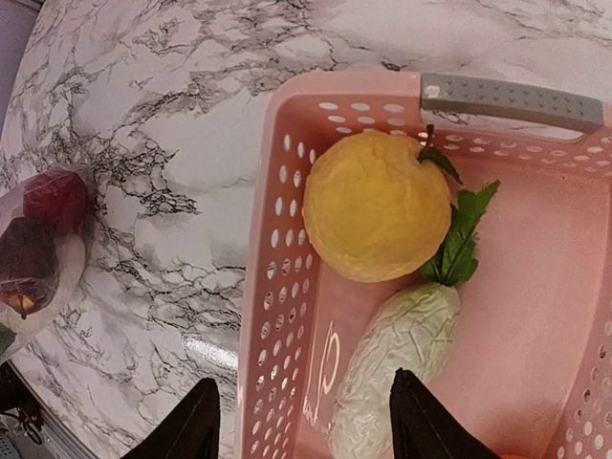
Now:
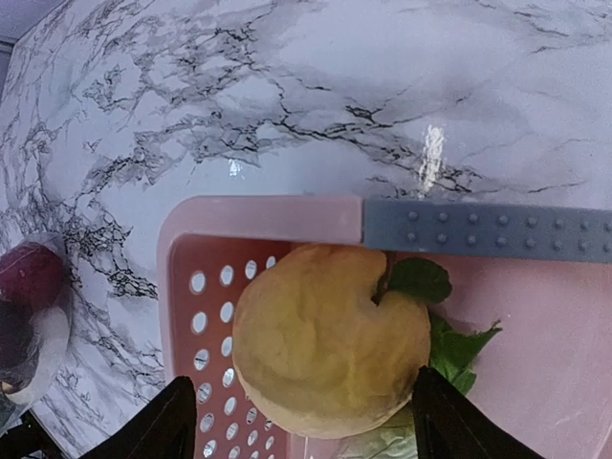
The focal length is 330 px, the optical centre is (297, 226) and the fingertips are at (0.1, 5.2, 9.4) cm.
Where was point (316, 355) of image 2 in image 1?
[385, 179]
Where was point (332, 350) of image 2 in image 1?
[396, 178]
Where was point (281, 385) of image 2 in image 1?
[357, 202]
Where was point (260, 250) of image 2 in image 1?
[318, 144]
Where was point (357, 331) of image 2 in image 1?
[410, 169]
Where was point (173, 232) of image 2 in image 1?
[284, 96]
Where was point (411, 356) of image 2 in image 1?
[444, 198]
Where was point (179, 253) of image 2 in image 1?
[282, 114]
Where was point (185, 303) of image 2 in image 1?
[279, 155]
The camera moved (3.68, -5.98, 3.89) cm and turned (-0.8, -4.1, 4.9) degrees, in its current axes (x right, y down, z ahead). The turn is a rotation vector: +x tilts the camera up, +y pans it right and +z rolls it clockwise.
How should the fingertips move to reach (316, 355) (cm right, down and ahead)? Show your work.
In image 1: (385, 179)
Lens distortion: small
With the camera's turn undone = (385, 179) rotated by (0.8, 4.1, -4.9) degrees = (406, 165)
Shift in y = 165 - 355 = -190 px
Pixels from centre = 165 - 226 = -61 px
Depth = (focal length × move down - pixels from centre × move ahead) / shift = (330 × (-5.98) - (-61) × 3.89) / (-190) = (-1973.4 - (-237.29)) / (-190) = -1736.11 / (-190) = 9.1 cm
Right of the camera = (x - centre x) × depth / focal length = (316 - 297) × 9.1 / 330 = 0.5 cm
Down from the camera = (y - centre y) × depth / focal length = (355 - 226) × 9.1 / 330 = 3.6 cm
From the fingertips = (right, down, depth) - fingertips = (0.5, 3.6, 9.1) - (0.1, 5.2, 9.4) = (0.4, -1.6, -0.3) cm
Between the fingers? maybe
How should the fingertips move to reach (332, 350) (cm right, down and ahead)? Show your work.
In image 1: (396, 178)
Lens distortion: small
With the camera's turn undone = (396, 178) rotated by (0.8, 4.1, -4.9) degrees = (418, 163)
Shift in y = 163 - 350 = -187 px
Pixels from centre = 163 - 226 = -63 px
Depth = (focal length × move down - pixels from centre × move ahead) / shift = (330 × (-5.98) - (-63) × 3.89) / (-187) = (-1973.4 - (-245.07)) / (-187) = -1728.33 / (-187) = 9.2 cm
Right of the camera = (x - centre x) × depth / focal length = (332 - 297) × 9.2 / 330 = 1.0 cm
Down from the camera = (y - centre y) × depth / focal length = (350 - 226) × 9.2 / 330 = 3.5 cm
From the fingertips = (right, down, depth) - fingertips = (1.0, 3.5, 9.2) - (0.1, 5.2, 9.4) = (0.9, -1.7, -0.2) cm
Between the fingers? maybe
